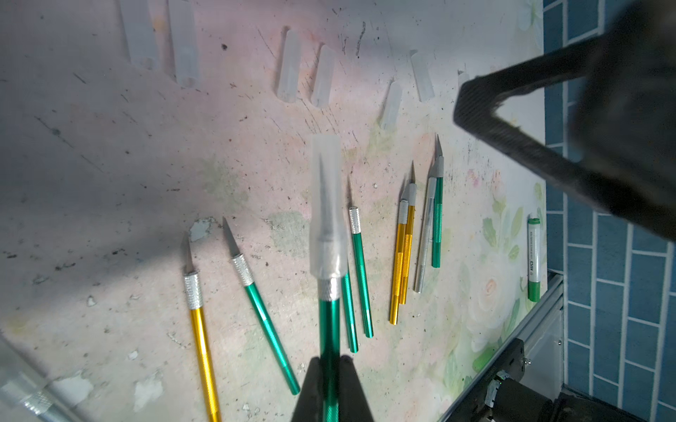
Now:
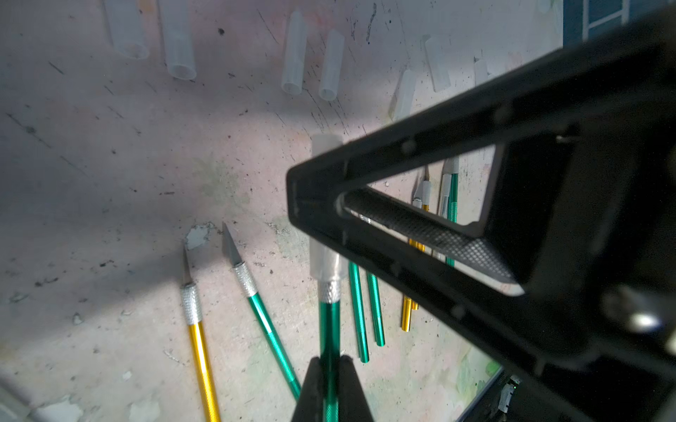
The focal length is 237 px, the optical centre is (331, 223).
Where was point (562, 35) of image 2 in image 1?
[543, 49]
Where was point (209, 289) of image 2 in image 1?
[209, 278]
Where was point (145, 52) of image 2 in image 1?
[157, 65]
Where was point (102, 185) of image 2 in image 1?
[117, 182]
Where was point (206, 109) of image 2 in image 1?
[209, 116]
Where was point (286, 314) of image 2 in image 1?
[280, 304]
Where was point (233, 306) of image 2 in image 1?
[231, 295]
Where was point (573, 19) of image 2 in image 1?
[553, 35]
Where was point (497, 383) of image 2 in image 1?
[484, 379]
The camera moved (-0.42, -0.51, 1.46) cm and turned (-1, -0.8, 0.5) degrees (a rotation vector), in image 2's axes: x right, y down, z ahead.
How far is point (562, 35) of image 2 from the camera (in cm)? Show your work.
Match in image 1: (543, 49)
Lens distortion: small, but non-square pixels can throw off triangulation
Depth ≈ 34.1 cm
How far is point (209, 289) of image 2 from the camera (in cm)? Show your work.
Match in image 1: (209, 278)
Lens distortion: small
Corrected for the turn = (209, 278) rotated by (1, 0.8, -0.5) degrees = (214, 274)
Disparity in y = 274 - 289 = -15 px
Pixels from centre = 274 - 223 = 51 px
Depth = (focal length × move down - pixels from centre × move ahead) / disparity = (237 × (-0.51) - 51 × 1.46) / (-15) = (-120.87 - 74.46) / (-15) = -195.33 / (-15) = 13.0 cm
